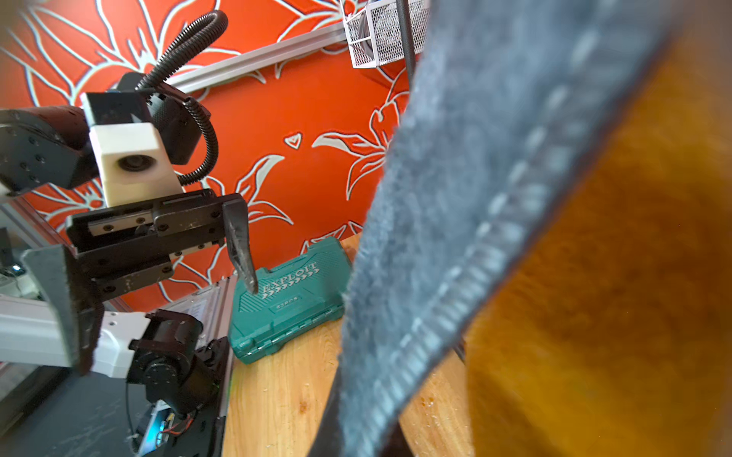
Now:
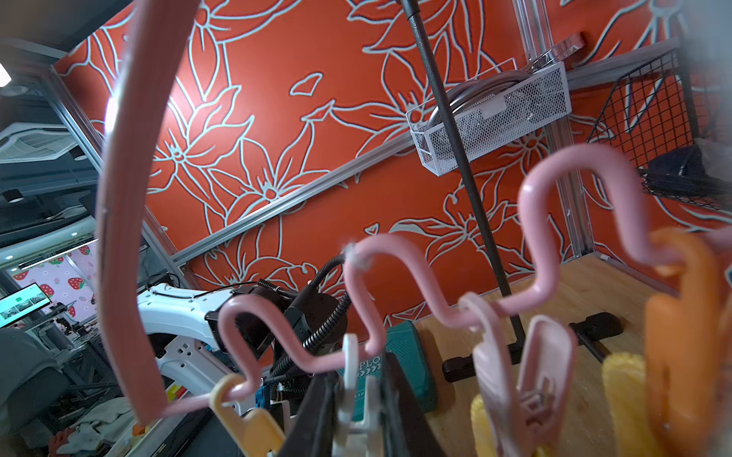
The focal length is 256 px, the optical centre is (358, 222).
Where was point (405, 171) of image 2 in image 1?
[333, 74]
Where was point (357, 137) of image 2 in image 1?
[280, 15]
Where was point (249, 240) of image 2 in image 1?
hidden
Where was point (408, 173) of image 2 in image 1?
[337, 77]
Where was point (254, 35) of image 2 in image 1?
out of view
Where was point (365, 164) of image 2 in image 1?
[288, 52]
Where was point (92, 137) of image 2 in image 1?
out of view
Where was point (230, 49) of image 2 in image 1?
out of view
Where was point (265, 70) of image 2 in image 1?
out of view
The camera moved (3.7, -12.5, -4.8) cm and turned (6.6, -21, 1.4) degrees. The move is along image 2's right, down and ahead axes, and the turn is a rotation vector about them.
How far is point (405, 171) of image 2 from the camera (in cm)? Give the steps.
Match in image 1: (333, 74)
Lens distortion: small, but non-square pixels can throw off triangulation
Depth by eye ≈ 64.2 cm
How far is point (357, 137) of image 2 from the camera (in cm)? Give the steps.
Match in image 1: (280, 15)
Lens distortion: small, but non-square pixels can throw off triangulation
Depth by eye ≈ 61.9 cm
